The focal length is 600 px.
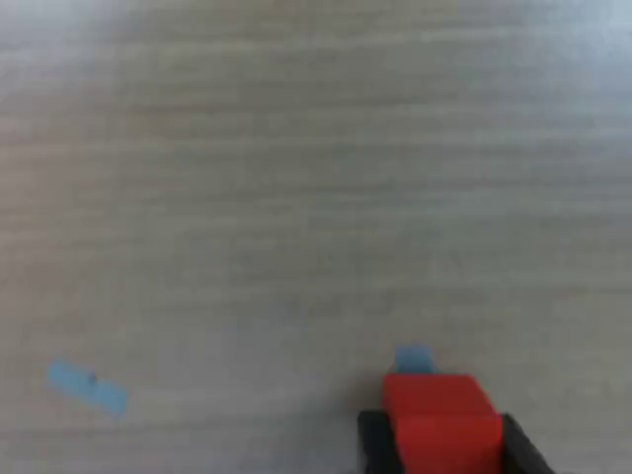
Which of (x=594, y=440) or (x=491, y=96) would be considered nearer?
(x=491, y=96)

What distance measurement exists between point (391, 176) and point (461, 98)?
0.027 metres

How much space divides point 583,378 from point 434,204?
0.069 m

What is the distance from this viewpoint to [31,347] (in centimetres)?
16.8

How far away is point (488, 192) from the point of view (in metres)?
0.166

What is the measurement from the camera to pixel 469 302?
0.565 feet

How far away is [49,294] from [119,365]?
27 mm

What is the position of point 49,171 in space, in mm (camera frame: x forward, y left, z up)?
(159, 69, 18)

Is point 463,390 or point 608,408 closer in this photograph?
point 463,390

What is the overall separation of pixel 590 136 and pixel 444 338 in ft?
0.223

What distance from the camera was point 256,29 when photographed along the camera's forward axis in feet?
0.506

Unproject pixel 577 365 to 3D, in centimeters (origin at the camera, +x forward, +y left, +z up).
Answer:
(17.8, -7.7, -3.7)

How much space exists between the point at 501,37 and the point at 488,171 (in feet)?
0.114

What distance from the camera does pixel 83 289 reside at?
0.544 ft

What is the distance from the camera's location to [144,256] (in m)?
0.165

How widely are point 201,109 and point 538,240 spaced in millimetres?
99

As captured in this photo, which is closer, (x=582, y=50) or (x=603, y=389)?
(x=582, y=50)

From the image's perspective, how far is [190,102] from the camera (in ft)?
0.515

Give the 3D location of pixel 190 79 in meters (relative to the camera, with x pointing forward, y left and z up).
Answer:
(0.156, 0.032, 0.041)

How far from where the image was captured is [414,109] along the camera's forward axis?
160 millimetres

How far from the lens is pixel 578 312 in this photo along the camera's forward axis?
0.573ft
